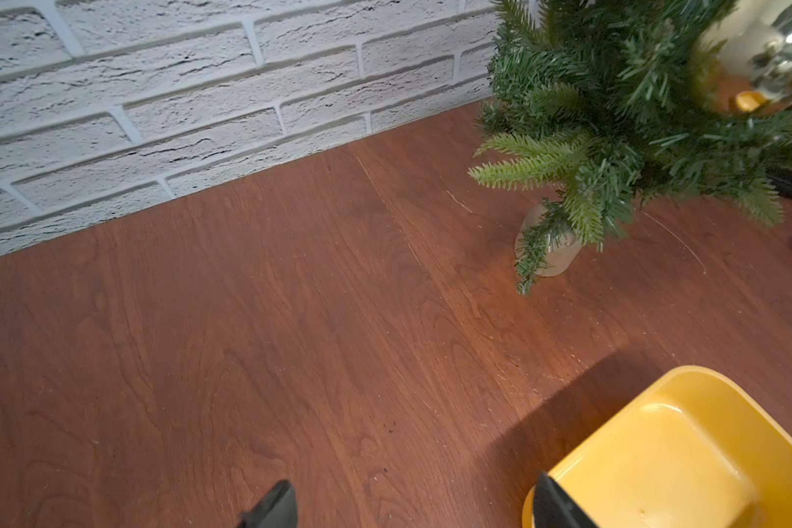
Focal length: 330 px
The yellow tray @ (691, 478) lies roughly 377 millimeters from the fingertips.
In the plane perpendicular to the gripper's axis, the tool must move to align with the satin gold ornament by 158 millimeters to the right and 115 millimeters up.
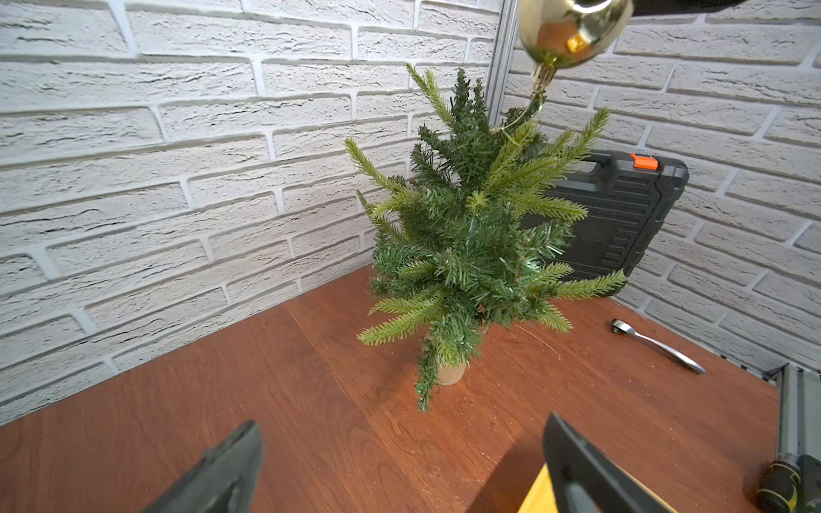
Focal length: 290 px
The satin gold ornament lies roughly 209 millimeters from the fingertips.
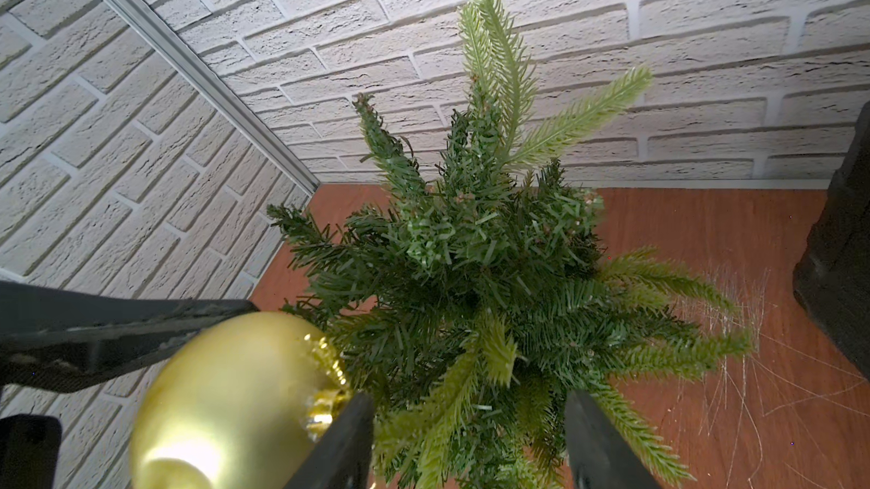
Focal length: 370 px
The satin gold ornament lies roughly 59 millimeters from the fingertips.
